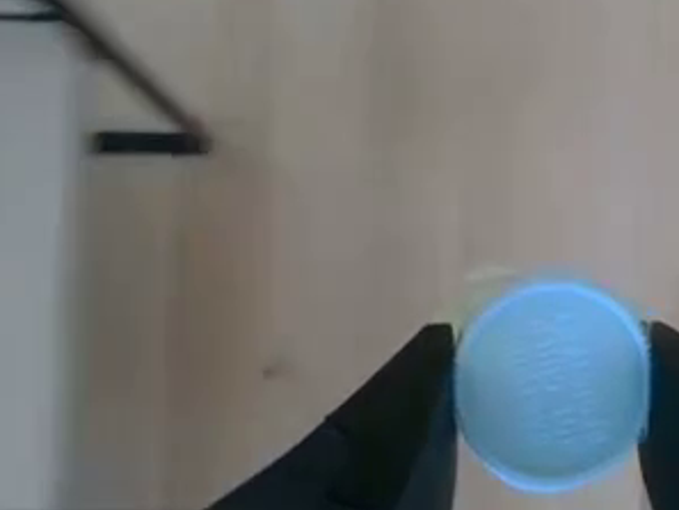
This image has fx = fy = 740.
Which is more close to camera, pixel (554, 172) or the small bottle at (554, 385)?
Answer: The small bottle at (554, 385)
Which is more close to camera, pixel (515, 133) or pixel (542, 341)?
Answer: Pixel (542, 341)
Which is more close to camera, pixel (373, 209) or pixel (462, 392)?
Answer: Pixel (462, 392)
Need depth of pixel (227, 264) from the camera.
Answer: 37.8 cm
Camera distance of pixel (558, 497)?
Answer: 35.9 cm
